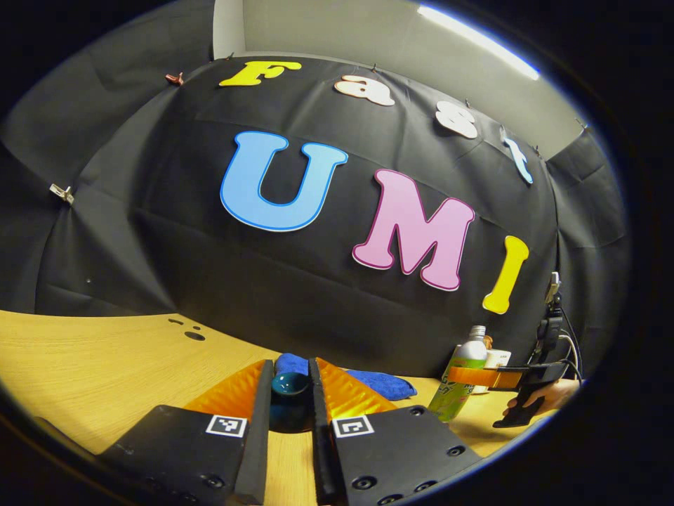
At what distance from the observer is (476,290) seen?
0.647 metres

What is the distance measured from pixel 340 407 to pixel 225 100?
3.295ft

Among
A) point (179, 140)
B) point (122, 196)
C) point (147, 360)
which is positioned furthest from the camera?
point (179, 140)

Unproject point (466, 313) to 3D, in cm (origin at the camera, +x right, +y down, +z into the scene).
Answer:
(44.2, 21.3, 63.5)

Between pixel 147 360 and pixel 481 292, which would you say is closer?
pixel 147 360

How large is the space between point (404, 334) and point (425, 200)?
1.507ft

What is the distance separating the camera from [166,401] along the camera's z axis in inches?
6.13

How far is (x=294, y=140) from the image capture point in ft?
2.068

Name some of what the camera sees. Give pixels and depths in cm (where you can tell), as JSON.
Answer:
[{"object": "dark teal teacup lid", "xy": [288, 388], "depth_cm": 10.4}, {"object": "bottle", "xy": [451, 401]}]

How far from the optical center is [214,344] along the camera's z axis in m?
0.454

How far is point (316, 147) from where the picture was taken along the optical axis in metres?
0.635

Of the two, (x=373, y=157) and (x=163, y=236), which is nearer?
(x=163, y=236)

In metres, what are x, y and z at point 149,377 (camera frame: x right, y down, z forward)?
(-0.252, 0.205, 0.186)

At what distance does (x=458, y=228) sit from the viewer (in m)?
0.660

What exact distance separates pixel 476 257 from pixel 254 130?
874mm

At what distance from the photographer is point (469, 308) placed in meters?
0.637

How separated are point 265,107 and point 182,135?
12.80 inches

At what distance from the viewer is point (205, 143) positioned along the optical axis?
0.565 meters
